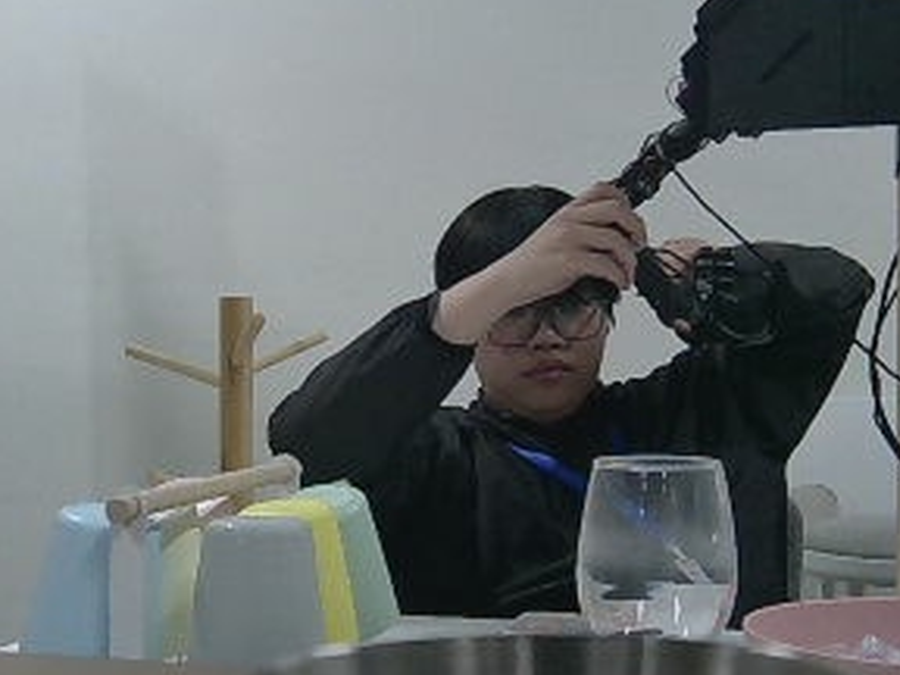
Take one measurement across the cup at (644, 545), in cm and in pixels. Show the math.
Physical size ≈ 7.5 cm
Edge pixels: (579, 545), (735, 545)
Size in the image = 735 - 579 = 156 px
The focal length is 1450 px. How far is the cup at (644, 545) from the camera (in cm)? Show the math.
Distance = focal length × physical size / size in the image = 1450 × 7.5 / 156 = 69.7 cm
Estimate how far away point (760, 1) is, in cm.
117.4
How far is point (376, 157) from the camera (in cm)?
258.2
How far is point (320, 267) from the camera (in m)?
2.611
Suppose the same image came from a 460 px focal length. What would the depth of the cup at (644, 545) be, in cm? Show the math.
Distance = focal length × physical size / size in the image = 460 × 7.5 / 156 = 22.1 cm
